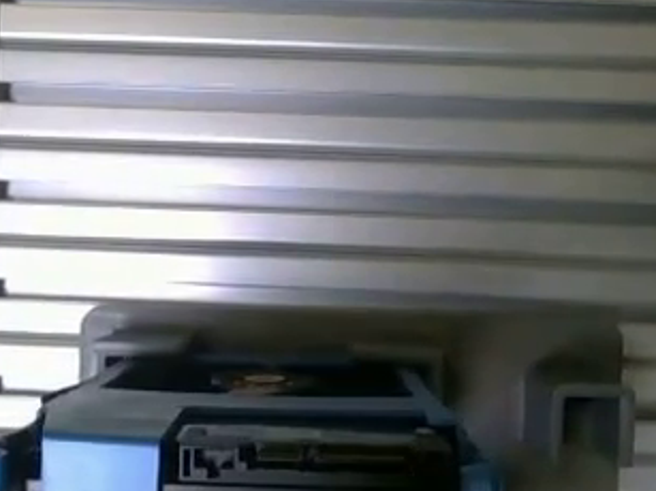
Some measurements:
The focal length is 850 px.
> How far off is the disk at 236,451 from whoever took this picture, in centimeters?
About 18.6 cm
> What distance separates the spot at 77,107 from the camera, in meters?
About 0.339 m
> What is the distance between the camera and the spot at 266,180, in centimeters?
About 33.9 cm
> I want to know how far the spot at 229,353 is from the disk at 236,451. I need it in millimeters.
About 141 mm
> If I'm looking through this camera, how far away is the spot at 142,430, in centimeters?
About 18.9 cm
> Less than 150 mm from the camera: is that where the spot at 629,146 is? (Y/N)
N
